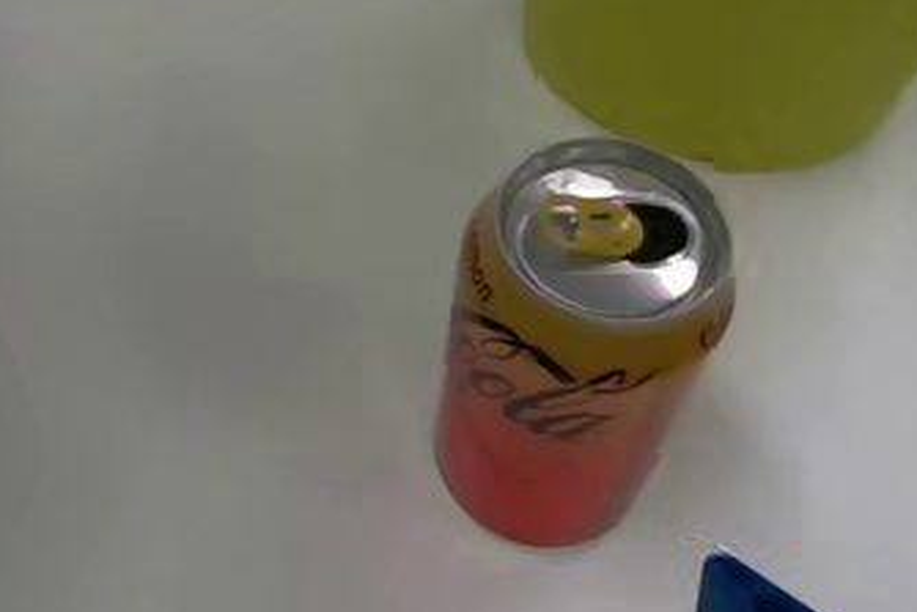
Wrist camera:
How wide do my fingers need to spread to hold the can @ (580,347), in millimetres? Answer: roughly 62 mm
